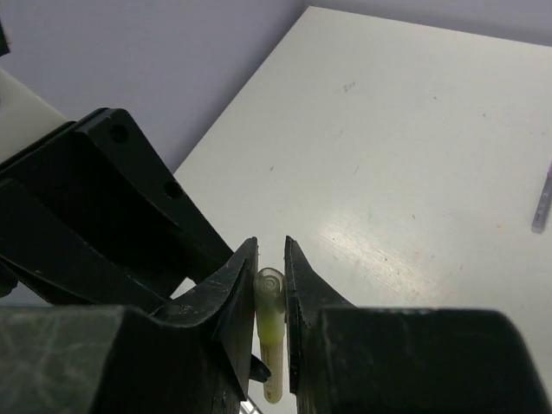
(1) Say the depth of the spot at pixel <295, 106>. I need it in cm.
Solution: 69.5 cm
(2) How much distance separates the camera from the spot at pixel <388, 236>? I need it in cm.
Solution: 50.4 cm
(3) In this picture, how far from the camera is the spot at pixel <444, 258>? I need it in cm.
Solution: 45.6 cm
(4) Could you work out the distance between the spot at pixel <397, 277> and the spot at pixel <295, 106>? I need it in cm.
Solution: 39.8 cm
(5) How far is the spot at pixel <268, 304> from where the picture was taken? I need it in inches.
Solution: 5.3 in
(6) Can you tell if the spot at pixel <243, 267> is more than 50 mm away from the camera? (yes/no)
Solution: Yes
